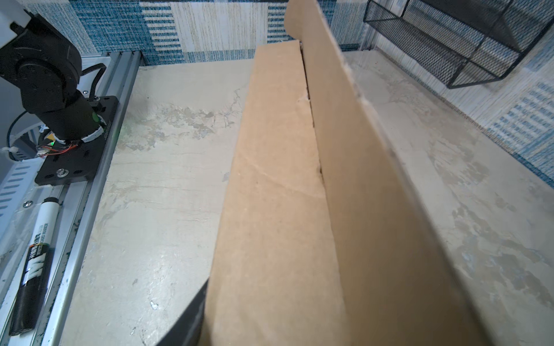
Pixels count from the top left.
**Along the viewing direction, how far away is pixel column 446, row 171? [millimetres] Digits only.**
338

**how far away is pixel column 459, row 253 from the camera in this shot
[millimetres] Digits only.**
255

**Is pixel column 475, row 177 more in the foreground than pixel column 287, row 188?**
no

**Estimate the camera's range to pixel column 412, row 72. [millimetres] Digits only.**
559

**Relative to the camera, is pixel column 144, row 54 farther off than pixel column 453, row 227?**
yes

